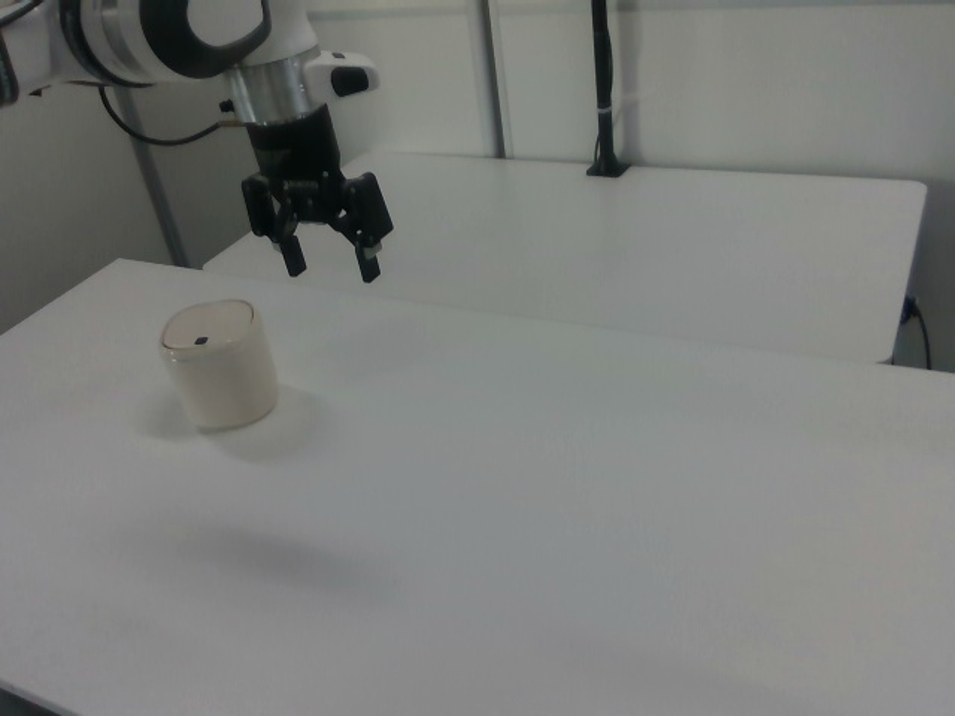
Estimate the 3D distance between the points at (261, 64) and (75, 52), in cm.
14.2
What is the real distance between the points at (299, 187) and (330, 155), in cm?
4.7
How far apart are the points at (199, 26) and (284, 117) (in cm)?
13.1
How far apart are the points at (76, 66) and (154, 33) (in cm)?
10.6
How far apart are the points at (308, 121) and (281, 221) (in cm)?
11.1
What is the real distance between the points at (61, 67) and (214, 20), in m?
0.14
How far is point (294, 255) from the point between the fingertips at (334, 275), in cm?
4.7
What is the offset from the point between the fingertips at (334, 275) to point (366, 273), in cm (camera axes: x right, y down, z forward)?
3.5, 0.2, -3.7
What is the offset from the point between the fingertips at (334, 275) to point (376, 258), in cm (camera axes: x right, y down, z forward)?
4.5, -1.2, -3.7
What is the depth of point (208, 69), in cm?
68.9
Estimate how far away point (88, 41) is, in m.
0.69
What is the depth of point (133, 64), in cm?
68.3
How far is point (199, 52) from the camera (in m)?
0.67
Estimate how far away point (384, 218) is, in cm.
83.5
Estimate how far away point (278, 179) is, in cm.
80.8
